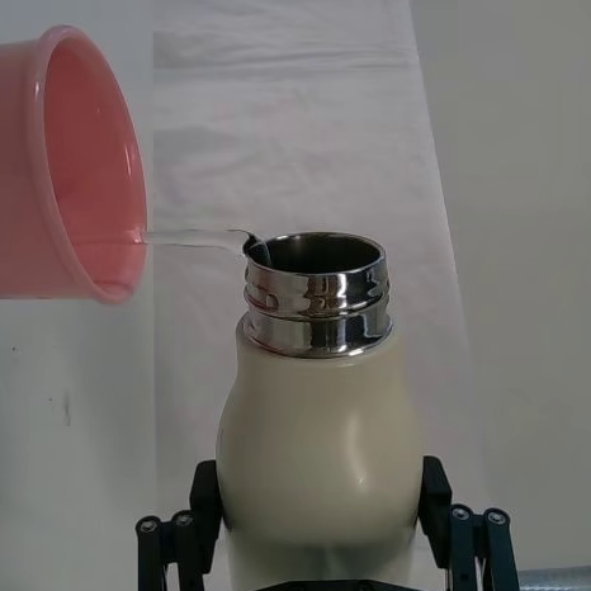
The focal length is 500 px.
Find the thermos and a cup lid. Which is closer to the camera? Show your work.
Thermos: pixel (320, 458), depth ≈ 14.1 cm
Cup lid: pixel (18, 171), depth ≈ 9.5 cm
Depths: 9.5 < 14.1
Answer: cup lid
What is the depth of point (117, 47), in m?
0.409
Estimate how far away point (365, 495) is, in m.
0.143
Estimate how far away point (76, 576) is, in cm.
26.2
